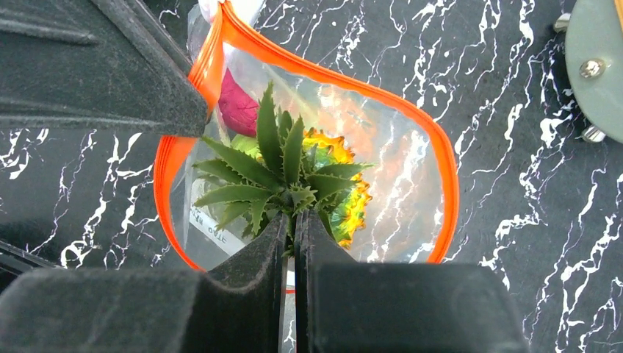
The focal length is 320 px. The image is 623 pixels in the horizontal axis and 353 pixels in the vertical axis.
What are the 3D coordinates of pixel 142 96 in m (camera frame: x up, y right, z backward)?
(0.023, -0.047, -0.088)

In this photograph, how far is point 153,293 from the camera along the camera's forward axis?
0.03 metres

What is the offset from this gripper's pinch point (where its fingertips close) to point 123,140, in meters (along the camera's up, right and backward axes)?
(0.065, -0.220, -0.233)

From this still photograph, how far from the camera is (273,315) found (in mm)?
82

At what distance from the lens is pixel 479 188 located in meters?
0.42

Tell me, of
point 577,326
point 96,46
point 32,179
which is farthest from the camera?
point 577,326

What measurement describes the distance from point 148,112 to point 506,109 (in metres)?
0.46

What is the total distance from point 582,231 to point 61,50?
0.56m

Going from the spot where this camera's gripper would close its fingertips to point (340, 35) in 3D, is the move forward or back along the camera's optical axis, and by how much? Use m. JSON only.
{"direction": "forward", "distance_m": 0.262}

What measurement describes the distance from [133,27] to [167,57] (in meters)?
0.01

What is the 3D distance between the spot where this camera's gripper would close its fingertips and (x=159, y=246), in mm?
296

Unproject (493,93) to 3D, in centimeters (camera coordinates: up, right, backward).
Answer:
(11.7, 24.4, -42.5)

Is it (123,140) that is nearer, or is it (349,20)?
(123,140)

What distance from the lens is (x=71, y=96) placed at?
0.270 ft

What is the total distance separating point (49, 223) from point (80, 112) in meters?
0.38

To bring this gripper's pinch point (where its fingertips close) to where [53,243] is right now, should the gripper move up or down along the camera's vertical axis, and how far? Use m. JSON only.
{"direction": "down", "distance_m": 0.058}

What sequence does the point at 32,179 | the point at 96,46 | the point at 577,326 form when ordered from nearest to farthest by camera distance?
the point at 96,46
the point at 32,179
the point at 577,326

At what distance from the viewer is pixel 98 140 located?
0.38 meters

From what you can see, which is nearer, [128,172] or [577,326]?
[128,172]

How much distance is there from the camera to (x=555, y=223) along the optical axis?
1.387 ft

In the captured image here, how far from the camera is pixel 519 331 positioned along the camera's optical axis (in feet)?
0.10

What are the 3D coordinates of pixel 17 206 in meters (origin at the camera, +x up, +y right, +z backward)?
(-0.031, -0.344, -0.369)

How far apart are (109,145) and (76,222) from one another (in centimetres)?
9.8

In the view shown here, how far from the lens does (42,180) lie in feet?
1.22

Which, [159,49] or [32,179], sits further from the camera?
[32,179]

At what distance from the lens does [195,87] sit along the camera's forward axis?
0.309 ft
